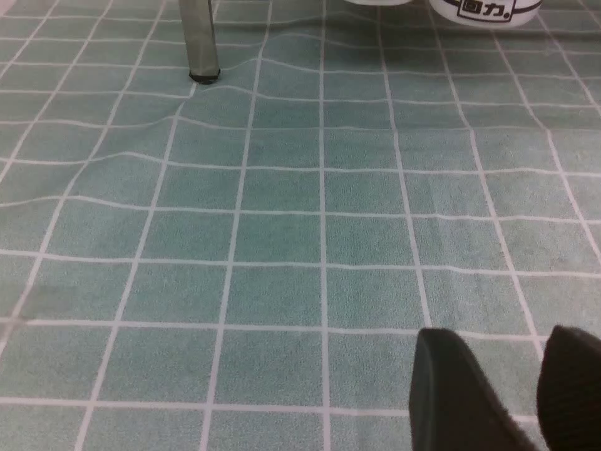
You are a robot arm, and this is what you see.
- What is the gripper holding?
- Nothing
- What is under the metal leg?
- A green cloth with white grid lines
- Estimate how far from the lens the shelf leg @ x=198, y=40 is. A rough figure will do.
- 40 cm
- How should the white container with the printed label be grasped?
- Gently, around its sides
